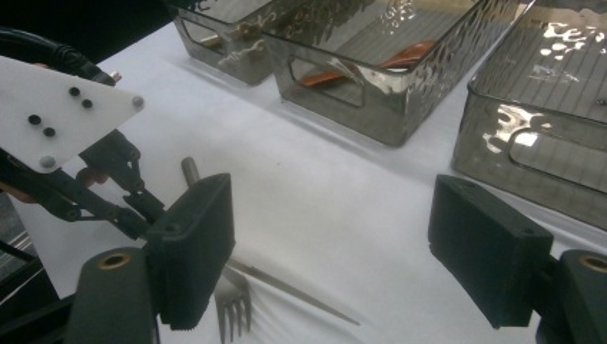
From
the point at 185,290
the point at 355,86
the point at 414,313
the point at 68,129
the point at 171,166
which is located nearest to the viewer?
the point at 185,290

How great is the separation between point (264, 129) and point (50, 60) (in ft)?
0.583

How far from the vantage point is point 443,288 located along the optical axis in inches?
7.62

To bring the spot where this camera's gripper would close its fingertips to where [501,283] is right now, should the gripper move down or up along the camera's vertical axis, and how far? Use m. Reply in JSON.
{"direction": "down", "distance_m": 0.019}

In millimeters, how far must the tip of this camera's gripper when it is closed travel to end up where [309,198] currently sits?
143

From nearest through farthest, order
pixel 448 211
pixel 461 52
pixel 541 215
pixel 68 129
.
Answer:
pixel 448 211 < pixel 68 129 < pixel 541 215 < pixel 461 52

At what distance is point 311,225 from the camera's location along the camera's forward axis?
0.781 feet

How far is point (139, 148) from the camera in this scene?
13.09 inches

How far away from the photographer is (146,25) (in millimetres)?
674

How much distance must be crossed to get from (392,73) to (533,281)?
0.574 ft

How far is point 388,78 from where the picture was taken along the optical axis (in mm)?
221

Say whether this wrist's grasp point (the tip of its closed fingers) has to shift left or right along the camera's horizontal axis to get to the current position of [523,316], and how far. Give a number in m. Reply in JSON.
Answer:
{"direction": "right", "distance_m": 0.042}

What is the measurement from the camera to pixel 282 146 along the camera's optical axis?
29.7 cm

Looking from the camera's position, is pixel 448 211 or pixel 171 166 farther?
pixel 171 166

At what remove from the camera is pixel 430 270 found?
7.96 inches

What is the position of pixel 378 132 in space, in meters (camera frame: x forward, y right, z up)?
(0.269, 0.065, 0.034)

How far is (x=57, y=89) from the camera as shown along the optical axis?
146mm

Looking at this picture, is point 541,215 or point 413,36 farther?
point 413,36

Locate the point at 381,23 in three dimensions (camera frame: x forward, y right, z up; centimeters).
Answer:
(40.5, 10.2, 19.4)

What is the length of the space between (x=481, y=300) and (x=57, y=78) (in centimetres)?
19.0

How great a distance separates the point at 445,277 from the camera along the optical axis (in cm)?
19.7

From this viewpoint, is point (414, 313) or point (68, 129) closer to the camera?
point (68, 129)

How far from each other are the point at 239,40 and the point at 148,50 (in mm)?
238

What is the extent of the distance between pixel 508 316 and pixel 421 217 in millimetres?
161

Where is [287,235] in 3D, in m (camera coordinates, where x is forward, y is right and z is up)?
(0.236, -0.012, -0.048)

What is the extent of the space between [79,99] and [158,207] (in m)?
0.103

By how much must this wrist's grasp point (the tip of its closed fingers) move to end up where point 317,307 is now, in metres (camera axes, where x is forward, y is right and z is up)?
(0.088, 0.000, -0.081)
